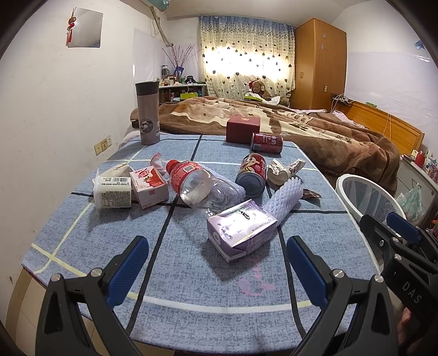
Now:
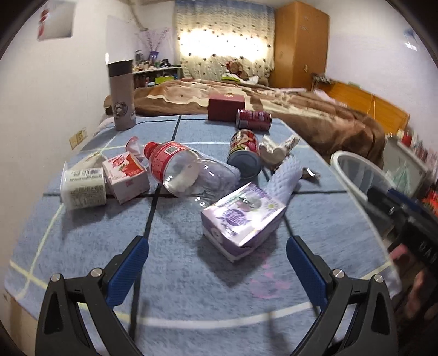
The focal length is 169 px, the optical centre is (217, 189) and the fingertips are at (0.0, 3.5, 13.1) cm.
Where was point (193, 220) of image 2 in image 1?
[201, 227]
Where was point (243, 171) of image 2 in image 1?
[249, 190]
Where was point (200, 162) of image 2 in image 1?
[210, 180]
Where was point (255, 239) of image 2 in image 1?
[247, 244]
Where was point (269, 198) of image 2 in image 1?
[264, 213]
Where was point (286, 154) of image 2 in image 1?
[290, 176]
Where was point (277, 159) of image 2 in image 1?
[281, 180]
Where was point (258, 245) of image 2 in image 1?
[251, 251]
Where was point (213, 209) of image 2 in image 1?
[216, 217]
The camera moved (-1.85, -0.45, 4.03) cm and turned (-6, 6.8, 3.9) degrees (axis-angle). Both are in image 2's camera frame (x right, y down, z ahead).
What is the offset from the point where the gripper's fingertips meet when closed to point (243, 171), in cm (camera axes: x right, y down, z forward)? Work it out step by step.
In image 1: (249, 190)
Lens distortion: small
With the camera's turn undone = (249, 190) rotated by (6, -6.8, -3.9) degrees = (228, 171)
Shift in x = 228 - 243 = -15 px
Pixels from centre = 228 - 217 = 11 px
Depth = (focal length * move right - pixels from centre * move ahead) / shift = (169 * (-1.85) - 11 * 4.03) / (-15) = (-312.65 - 44.33) / (-15) = -356.98 / (-15) = 23.8 cm
Right of the camera: about 3.8 cm
Down from the camera: about -2.6 cm
From the fingertips = (right, down, depth) - fingertips = (3.8, -2.6, 23.8) - (0.0, 3.5, 13.1) = (3.8, -6.1, 10.7) cm
Between the fingers? no
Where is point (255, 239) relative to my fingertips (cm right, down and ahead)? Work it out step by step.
In image 1: (247, 244)
Lens distortion: small
With the camera's turn undone = (247, 244) rotated by (6, -6.8, -3.9) degrees = (229, 223)
Shift in x = 229 - 255 = -26 px
Pixels from centre = 229 - 217 = 12 px
Depth = (focal length * move right - pixels from centre * move ahead) / shift = (169 * (-1.85) - 12 * 4.03) / (-26) = (-312.65 - 48.36) / (-26) = -361.01 / (-26) = 13.9 cm
Right of the camera: about 3.3 cm
Down from the camera: about 4.4 cm
From the fingertips = (right, down, depth) - fingertips = (3.3, 4.4, 13.9) - (0.0, 3.5, 13.1) = (3.3, 0.9, 0.8) cm
Between the fingers? maybe
